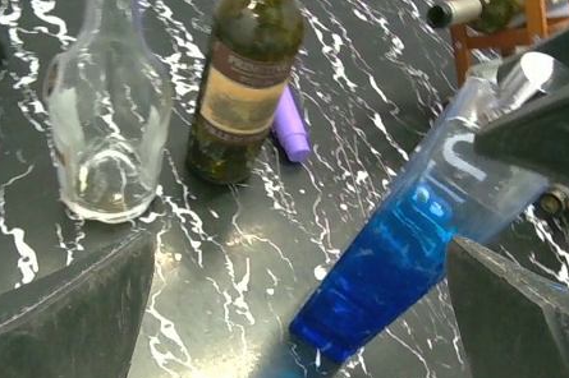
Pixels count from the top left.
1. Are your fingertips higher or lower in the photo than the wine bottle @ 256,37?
lower
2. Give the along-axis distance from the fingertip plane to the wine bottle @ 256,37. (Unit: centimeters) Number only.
24.4
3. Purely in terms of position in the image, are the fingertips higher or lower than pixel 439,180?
lower
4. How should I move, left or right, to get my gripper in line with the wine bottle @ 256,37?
left
